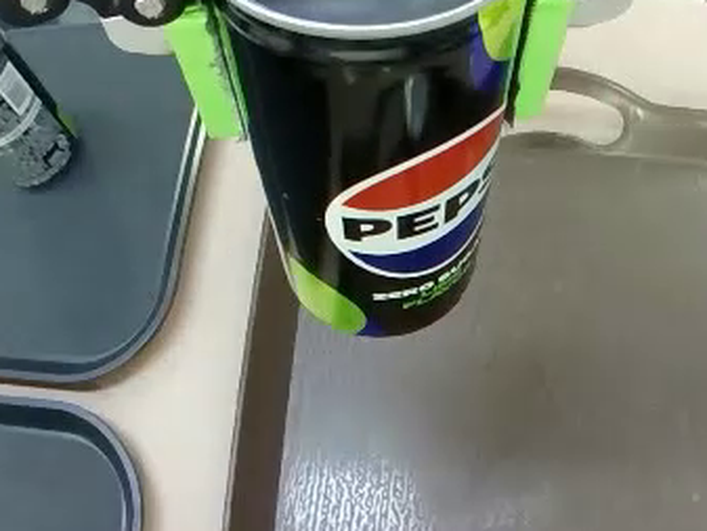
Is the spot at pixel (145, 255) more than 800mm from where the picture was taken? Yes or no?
No.
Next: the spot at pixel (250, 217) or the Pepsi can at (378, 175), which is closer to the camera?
Pepsi can at (378, 175)
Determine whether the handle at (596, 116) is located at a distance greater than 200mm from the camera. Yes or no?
Yes.
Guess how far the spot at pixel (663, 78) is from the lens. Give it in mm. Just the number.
419
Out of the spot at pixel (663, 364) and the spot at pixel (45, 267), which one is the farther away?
spot at pixel (45, 267)
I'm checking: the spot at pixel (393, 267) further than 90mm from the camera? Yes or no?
Yes.
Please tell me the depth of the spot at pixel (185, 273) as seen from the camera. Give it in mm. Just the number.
410
